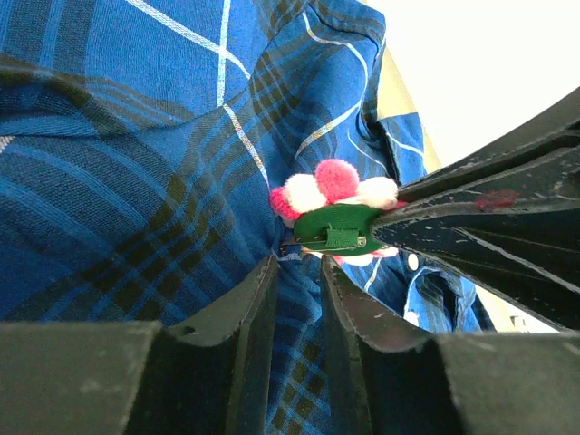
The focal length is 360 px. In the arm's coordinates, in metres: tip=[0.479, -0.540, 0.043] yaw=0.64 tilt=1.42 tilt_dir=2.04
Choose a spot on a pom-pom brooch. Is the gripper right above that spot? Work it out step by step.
Pom-pom brooch: at (333, 201)
Where the gripper would land: (296, 263)
Error right in the picture ≈ -0.007 m, ignoring height (the point only appears right of the landing spot because of the viewpoint)
Error up in the picture ≈ 0.017 m
Picture right, in the arm's axes = (cos(yaw), sin(yaw)) = (cos(0.64), sin(0.64)) = (0.802, 0.597)
Picture up, in the arm's axes = (-sin(yaw), cos(yaw)) = (-0.597, 0.802)
Move = error right · picture right + error up · picture up = -0.007 · (0.802, 0.597) + 0.017 · (-0.597, 0.802) = (-0.016, 0.009) m
Target = tip + move = (0.479, -0.540) + (-0.016, 0.009) = (0.463, -0.531) m
Distance to move = √((-0.016)² + 0.009²) = 0.018 m
Lined up (within 0.02 m)? 0.018 < 0.02, so yes
